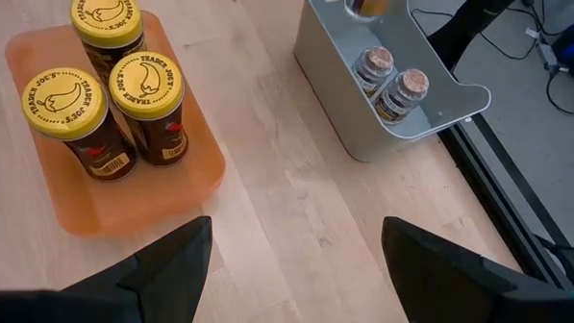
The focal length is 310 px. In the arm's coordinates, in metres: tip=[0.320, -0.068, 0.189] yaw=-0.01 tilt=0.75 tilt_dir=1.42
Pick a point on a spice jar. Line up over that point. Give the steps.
Spice jar: at (66, 111)
Where the gripper would land: (253, 273)
Offset right in the image ≈ -0.131 m
Offset up in the image ≈ 0.087 m
Image right, in the arm's axes = (cos(yaw), sin(yaw)) = (cos(-0.01), sin(-0.01)) = (1.000, -0.010)
Image up, in the arm's axes = (-sin(yaw), cos(yaw)) = (0.010, 1.000)
Move = offset right × image right + offset up × image up = -0.131 × (1.000, -0.010) + 0.087 × (0.010, 1.000) = (-0.130, 0.088) m
New position = tip + move = (0.320, -0.068) + (-0.130, 0.088) = (0.190, 0.020) m
Distance to move = √((-0.130)² + 0.088²) = 0.157 m
Lined up to begin with (within 0.02 m)? 0.157 ≥ 0.02, so no
